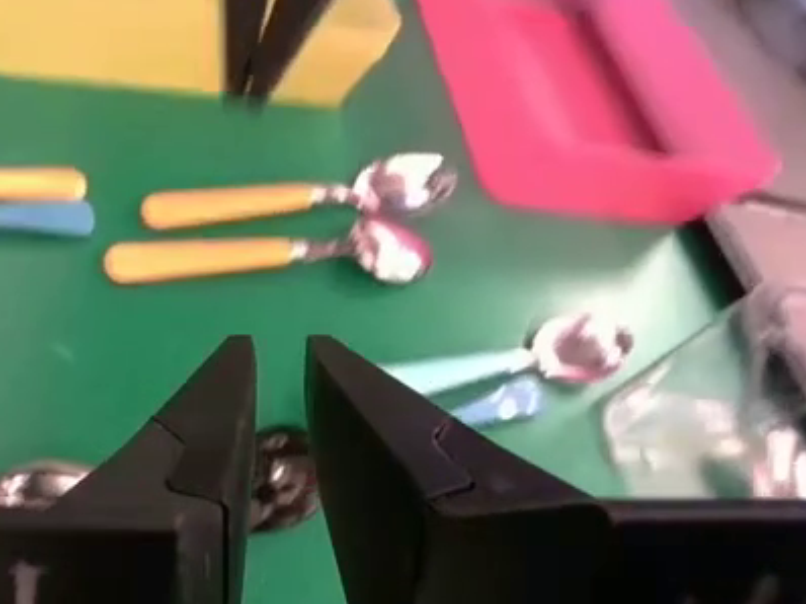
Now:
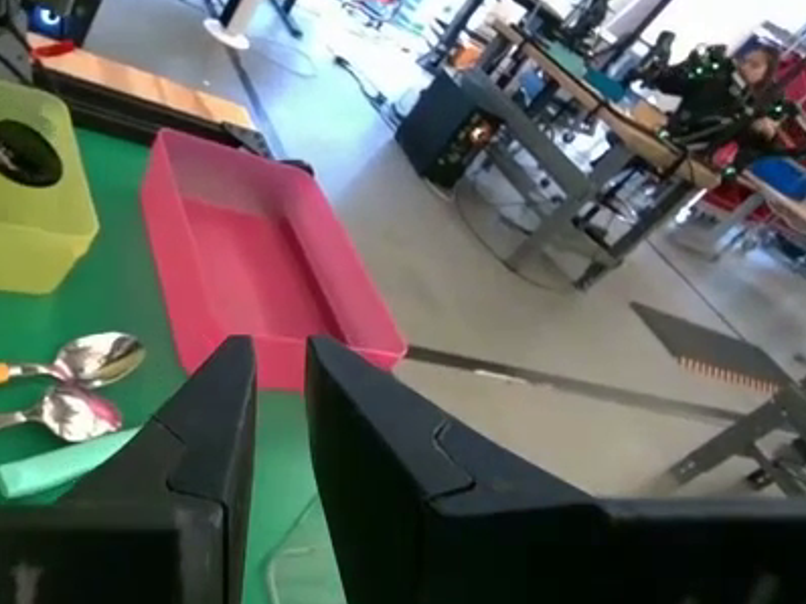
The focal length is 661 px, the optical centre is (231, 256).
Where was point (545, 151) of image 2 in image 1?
out of view
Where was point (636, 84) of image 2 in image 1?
out of view
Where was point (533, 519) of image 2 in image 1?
on the gripper
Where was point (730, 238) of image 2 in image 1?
out of view
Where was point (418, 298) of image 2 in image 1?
hidden
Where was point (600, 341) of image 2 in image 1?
out of view
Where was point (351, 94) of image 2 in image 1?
out of view
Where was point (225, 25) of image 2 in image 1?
out of view
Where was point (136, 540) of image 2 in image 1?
on the gripper
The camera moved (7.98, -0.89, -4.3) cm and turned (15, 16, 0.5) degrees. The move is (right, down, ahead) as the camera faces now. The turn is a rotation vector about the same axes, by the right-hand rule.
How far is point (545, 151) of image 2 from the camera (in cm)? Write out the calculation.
Match in image 1: out of view, so can't triangulate
Depth ≈ 321.3 cm
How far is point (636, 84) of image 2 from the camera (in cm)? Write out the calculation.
Match in image 1: out of view, so can't triangulate
Depth ≈ 340.6 cm
